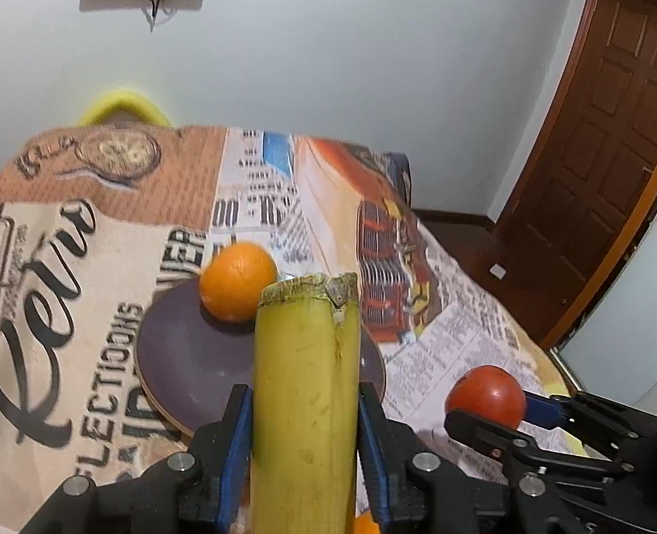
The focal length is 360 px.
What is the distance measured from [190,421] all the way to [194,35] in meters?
1.224

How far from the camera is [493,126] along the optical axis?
1754 millimetres

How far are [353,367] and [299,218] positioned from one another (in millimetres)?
353

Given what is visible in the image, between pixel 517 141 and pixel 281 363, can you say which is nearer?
pixel 281 363

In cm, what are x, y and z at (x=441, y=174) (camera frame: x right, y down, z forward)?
(61.2, -50.9, 183.9)

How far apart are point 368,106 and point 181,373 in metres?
1.434

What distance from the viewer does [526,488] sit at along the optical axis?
61mm

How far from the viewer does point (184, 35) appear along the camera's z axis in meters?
0.948

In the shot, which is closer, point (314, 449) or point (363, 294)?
point (314, 449)

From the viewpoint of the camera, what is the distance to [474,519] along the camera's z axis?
55 mm

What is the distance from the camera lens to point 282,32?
3.530 ft

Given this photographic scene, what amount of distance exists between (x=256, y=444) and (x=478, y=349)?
313 mm

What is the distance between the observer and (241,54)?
42.40 inches

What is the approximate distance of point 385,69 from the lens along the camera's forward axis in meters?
1.321

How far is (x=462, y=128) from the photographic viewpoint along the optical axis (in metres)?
1.688

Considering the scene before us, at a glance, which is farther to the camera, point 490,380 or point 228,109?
point 228,109

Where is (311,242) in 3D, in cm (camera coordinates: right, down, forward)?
(-1.9, -2.8, 40.9)
